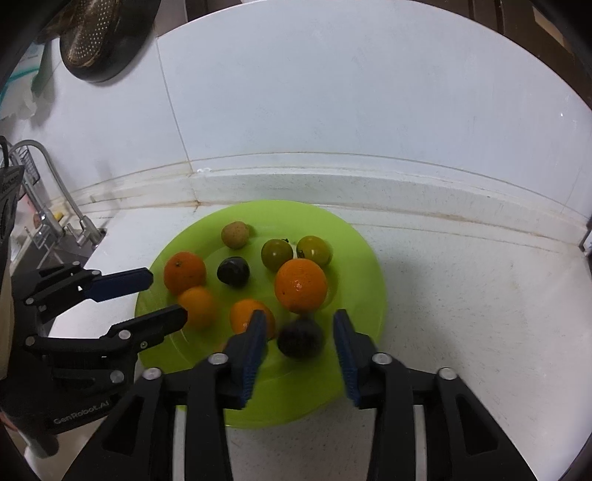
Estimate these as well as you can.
1. Camera-wise, the spot at pixel [392, 224] or the white counter located at [481, 296], which is closer? Reply in plain English.
Measured from the camera, the closer of the spot at pixel [392, 224] and the white counter located at [481, 296] is the white counter located at [481, 296].
2. Camera-wise, the spot at pixel [195, 301] or the spot at pixel [464, 221], which is closer? Reply in plain English.
Measured from the camera, the closer of the spot at pixel [195, 301] and the spot at pixel [464, 221] is the spot at pixel [195, 301].
3. Camera-wise, the spot at pixel [289, 374] or the spot at pixel [409, 103], which is closer? Reply in plain English.
Measured from the camera, the closer of the spot at pixel [289, 374] and the spot at pixel [409, 103] is the spot at pixel [289, 374].
4. Camera-wise, the spot at pixel [131, 222] or the spot at pixel [437, 273], which is closer? Reply in plain English.
Measured from the camera, the closer of the spot at pixel [131, 222] and the spot at pixel [437, 273] is the spot at pixel [437, 273].
5. dist the white counter located at [481, 296] to the spot at pixel [437, 273]? Reply in plain English.
In the real scene, the white counter located at [481, 296] and the spot at pixel [437, 273] are separated by 54 millimetres, point to point.
